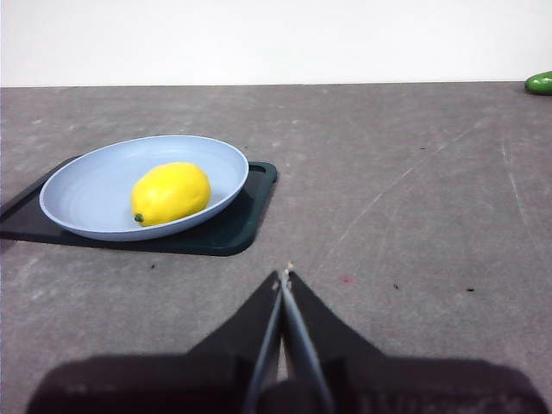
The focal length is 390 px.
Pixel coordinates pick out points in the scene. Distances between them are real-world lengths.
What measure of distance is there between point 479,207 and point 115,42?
698mm

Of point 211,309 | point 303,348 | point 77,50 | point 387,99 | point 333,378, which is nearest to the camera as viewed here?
point 333,378

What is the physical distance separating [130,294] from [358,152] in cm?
30.9

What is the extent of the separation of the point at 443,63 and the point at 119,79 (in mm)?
615

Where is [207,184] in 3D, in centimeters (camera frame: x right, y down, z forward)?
(-6.9, -2.0, 35.3)

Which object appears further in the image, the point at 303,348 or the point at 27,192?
the point at 27,192

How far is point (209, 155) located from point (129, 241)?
145 mm

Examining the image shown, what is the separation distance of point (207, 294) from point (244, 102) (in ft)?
1.48

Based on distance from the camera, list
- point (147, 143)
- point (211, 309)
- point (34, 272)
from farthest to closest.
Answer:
point (147, 143) > point (34, 272) > point (211, 309)

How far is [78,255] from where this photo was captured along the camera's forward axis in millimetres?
340

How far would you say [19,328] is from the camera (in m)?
0.28

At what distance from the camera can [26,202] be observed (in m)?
0.41

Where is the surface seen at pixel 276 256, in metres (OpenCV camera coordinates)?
(-0.005, 0.043, 0.326)

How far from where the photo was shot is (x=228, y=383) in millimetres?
54

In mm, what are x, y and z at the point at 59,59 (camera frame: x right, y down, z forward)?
(-442, -291, 772)

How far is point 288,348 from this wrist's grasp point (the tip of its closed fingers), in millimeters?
15

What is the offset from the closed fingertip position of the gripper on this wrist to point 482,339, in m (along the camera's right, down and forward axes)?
(0.125, 0.055, 0.124)

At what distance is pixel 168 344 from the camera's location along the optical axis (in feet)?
0.85

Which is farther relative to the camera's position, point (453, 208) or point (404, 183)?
point (404, 183)

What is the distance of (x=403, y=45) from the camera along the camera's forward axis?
0.68m

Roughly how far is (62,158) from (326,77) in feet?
1.51

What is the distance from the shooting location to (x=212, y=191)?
1.307 ft

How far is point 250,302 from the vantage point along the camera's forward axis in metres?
0.10

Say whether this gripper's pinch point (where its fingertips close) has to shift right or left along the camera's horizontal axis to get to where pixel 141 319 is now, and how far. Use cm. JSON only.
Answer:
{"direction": "left", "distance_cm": 10.2}

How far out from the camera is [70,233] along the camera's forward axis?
35.8 cm

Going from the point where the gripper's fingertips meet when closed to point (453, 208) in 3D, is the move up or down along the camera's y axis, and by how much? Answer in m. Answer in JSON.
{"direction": "up", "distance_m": 0.027}

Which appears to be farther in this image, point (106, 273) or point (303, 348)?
point (106, 273)
